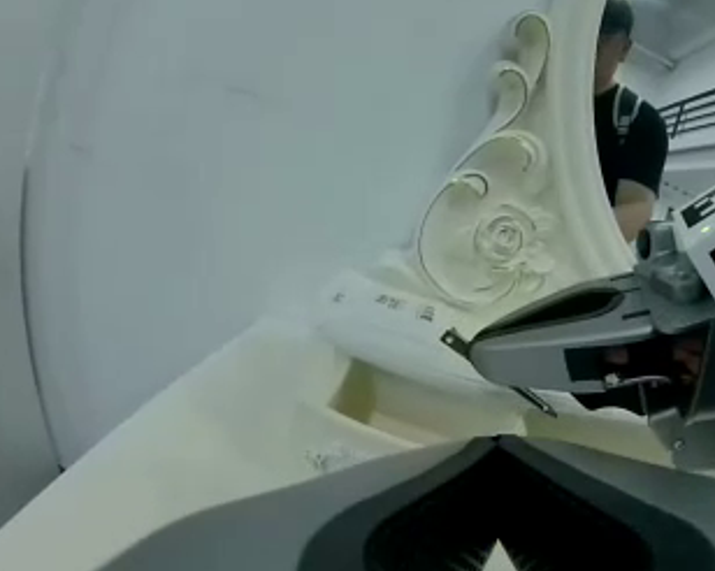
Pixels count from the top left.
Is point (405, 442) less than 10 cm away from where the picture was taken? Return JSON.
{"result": false}
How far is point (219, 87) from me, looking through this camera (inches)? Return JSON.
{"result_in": 16.3}
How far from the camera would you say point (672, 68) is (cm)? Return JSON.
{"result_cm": 352.8}
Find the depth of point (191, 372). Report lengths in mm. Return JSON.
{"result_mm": 333}
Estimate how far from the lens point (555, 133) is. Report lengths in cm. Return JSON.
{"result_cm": 28.6}
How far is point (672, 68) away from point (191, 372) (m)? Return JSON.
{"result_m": 6.965}
